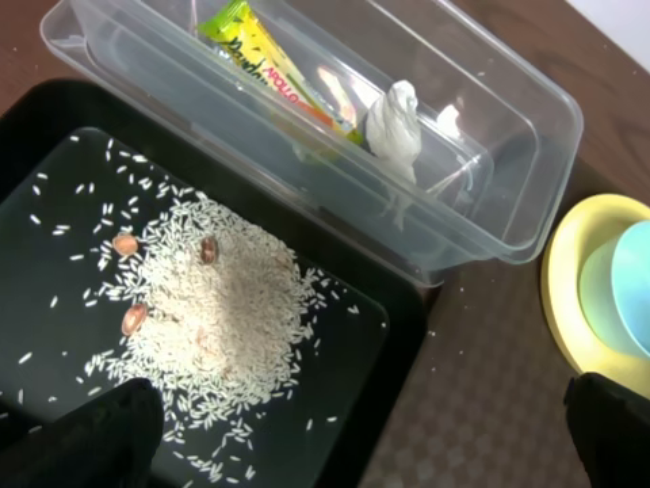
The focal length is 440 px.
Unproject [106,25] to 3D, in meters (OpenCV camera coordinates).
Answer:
(-0.127, -0.128, 0.268)

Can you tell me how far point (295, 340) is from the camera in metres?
0.301

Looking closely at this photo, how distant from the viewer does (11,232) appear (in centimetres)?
27.7

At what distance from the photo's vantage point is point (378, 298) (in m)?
0.322

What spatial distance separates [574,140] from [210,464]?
12.16 inches

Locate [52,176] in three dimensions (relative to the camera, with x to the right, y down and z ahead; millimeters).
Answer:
(-171, -42, 291)

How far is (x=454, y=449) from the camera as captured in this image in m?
0.310

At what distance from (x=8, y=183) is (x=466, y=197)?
0.322 meters

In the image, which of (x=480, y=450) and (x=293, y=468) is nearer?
(x=293, y=468)

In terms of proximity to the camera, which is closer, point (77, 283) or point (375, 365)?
point (77, 283)

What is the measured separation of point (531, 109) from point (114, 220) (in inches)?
11.74

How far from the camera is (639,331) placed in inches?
14.33

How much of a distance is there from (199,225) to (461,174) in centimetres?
21.9

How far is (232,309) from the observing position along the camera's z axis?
29.5cm

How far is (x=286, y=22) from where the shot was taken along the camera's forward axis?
370mm

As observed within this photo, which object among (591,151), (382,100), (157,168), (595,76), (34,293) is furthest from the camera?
(595,76)

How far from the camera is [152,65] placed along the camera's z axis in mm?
281
